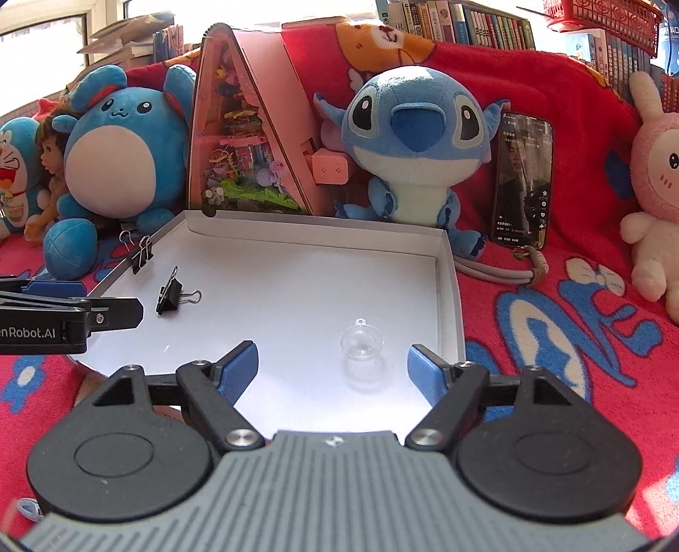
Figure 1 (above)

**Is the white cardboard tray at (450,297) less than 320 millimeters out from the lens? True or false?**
true

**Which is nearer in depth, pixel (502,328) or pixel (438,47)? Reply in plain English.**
pixel (502,328)

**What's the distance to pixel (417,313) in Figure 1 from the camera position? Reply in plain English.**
Close to 249 millimeters.

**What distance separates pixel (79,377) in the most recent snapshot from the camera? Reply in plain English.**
I'd say 186 millimeters.

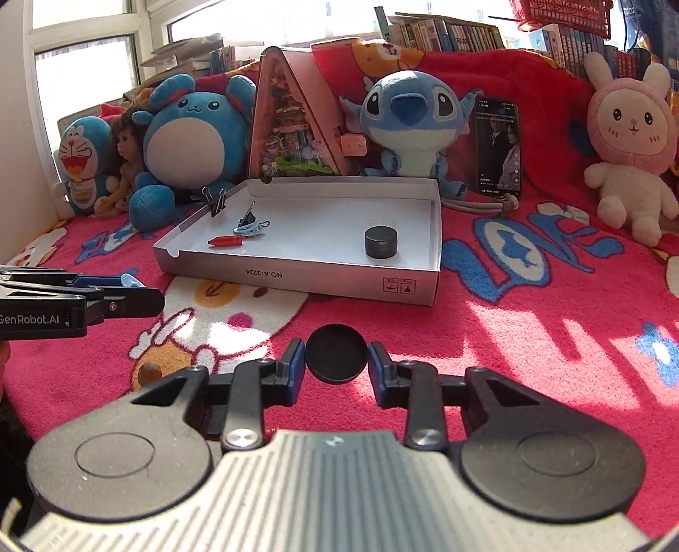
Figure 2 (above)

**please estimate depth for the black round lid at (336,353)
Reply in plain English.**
Around 145 millimeters.

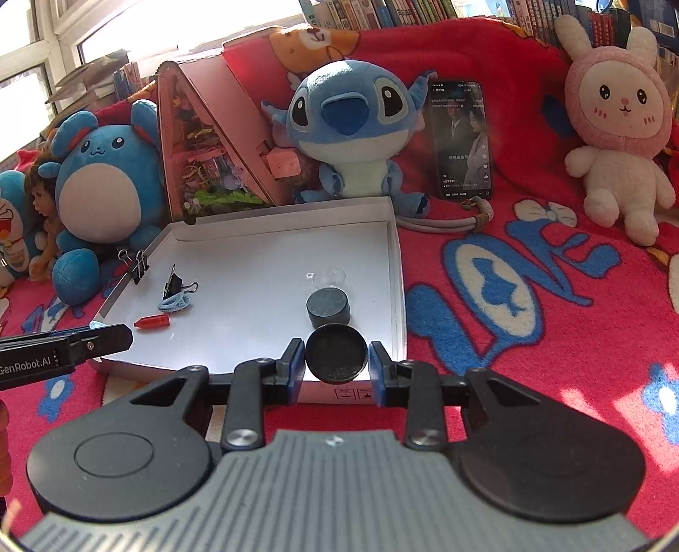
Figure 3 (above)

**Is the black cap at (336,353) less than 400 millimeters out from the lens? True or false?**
true

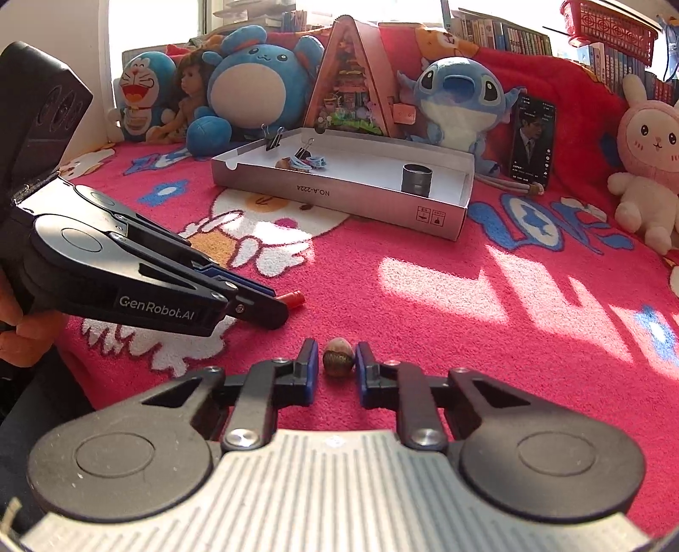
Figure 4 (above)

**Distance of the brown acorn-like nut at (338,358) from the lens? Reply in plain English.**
It's 161 millimeters away.

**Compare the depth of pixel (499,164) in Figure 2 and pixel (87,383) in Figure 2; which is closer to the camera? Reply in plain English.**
Pixel (87,383) in Figure 2 is nearer the lens.

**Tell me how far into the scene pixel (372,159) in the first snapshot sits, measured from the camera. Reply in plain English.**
282 millimeters.

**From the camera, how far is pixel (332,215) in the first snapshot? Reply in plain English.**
Roughly 339 millimeters.

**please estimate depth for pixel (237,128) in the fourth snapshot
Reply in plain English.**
Close to 543 millimeters.

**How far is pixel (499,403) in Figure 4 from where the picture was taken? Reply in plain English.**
I'd say 71 millimeters.

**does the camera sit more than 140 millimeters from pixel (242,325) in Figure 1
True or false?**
true

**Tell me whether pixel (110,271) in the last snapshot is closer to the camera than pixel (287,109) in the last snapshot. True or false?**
true

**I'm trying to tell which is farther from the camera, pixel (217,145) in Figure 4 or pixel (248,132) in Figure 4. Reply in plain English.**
The more distant is pixel (248,132) in Figure 4.

